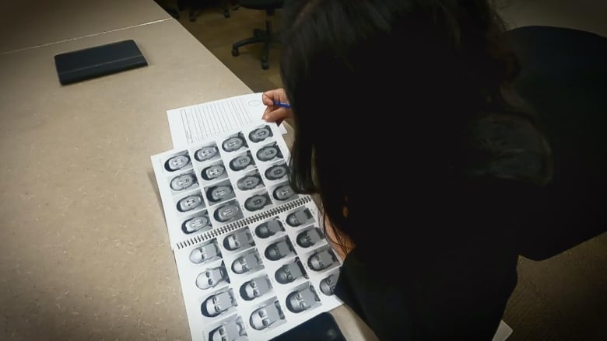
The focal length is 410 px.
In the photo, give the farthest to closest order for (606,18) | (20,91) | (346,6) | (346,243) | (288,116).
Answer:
1. (606,18)
2. (20,91)
3. (288,116)
4. (346,243)
5. (346,6)

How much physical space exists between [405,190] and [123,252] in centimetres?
43

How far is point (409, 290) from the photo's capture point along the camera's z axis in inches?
19.2

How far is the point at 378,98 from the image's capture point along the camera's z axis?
16.9 inches

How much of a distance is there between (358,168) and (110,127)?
605 millimetres

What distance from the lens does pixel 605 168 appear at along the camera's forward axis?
87 centimetres

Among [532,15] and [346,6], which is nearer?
[346,6]

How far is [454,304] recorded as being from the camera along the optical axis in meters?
0.48

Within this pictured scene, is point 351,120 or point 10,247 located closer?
point 351,120

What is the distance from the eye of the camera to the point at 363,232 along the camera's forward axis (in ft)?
1.66

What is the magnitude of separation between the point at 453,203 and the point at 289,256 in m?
0.24

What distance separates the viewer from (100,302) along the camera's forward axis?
56 centimetres

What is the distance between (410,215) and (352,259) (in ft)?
0.35

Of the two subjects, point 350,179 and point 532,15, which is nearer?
point 350,179

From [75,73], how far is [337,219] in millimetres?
811

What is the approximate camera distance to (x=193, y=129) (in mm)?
824

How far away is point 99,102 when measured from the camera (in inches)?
36.5

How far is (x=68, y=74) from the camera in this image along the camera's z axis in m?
0.99

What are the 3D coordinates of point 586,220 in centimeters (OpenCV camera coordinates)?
(61, 11, 89)

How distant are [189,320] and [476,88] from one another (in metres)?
0.45

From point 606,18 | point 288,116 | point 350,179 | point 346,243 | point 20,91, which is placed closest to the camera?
point 350,179

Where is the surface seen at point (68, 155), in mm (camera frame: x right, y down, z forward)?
(-451, -28, 791)

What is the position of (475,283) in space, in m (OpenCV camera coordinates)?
(0.20, 0.13, 0.49)
